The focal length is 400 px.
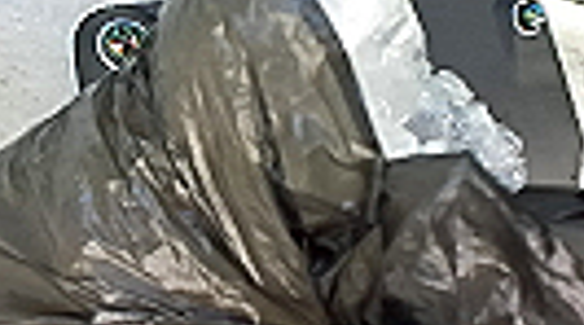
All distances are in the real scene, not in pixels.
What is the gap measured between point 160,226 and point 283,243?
0.136ft

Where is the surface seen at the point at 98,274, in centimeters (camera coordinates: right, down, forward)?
(-6.3, 3.7, 13.1)

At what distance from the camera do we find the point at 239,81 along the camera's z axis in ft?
0.40

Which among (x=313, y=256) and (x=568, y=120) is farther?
(x=568, y=120)

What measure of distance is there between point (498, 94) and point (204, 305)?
0.55m

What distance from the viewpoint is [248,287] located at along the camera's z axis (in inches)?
4.79

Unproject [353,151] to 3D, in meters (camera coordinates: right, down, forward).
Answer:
(0.019, -0.003, 0.121)

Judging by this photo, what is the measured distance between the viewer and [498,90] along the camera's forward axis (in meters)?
0.55

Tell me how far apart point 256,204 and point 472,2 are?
0.55 metres

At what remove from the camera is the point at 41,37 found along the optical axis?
62.9cm

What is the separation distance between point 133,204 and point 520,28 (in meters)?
0.60

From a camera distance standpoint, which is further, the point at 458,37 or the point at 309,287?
the point at 458,37

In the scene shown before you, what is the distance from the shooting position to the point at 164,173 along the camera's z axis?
5.21 inches

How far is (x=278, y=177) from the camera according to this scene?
4.73 inches

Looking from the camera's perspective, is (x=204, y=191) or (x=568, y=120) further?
(x=568, y=120)

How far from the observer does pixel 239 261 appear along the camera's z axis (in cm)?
12.2

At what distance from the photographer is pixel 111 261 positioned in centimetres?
13.1

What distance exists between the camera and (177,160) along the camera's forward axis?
0.13 metres

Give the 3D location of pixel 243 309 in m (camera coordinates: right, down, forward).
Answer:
(-0.015, 0.045, 0.122)

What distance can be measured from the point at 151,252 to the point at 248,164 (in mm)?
44

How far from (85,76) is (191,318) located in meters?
0.36
